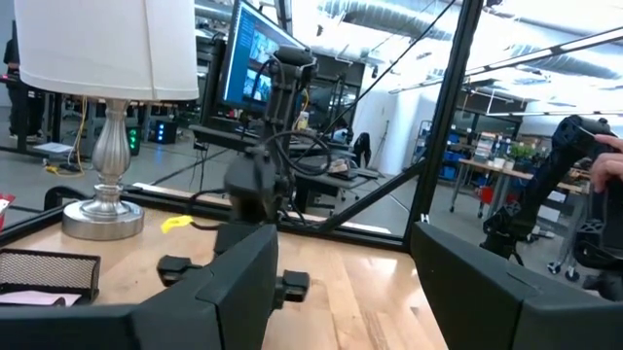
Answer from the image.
* **TCP correction for the organizer at (42,271):** left: 33.0 centimetres and down: 17.3 centimetres
* **the organizer at (42,271) range from camera:** 36.7 centimetres
